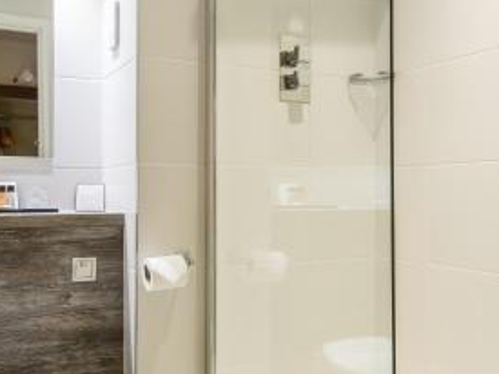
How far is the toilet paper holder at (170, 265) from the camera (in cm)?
176.1
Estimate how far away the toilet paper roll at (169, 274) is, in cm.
168.0
